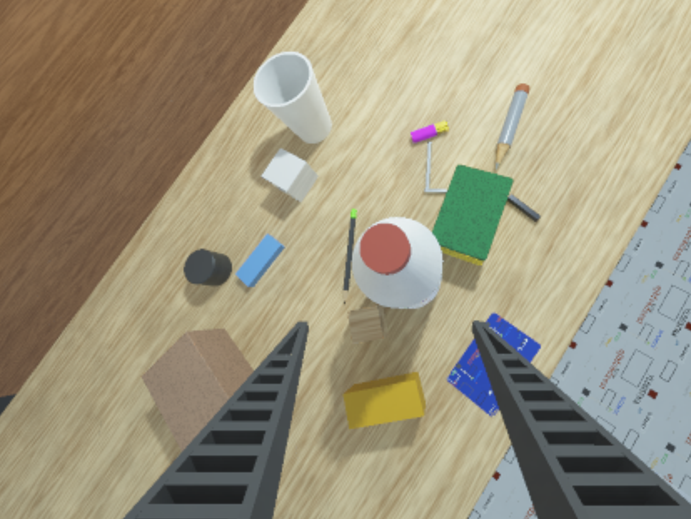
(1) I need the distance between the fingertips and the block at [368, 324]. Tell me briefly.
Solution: My estimate: 186 millimetres.
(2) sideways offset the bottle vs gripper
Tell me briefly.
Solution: Looks like 4 millimetres to the right.
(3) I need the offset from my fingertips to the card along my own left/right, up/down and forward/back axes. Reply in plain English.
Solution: 99 millimetres to the right, 166 millimetres down and 115 millimetres forward from the fingertips.
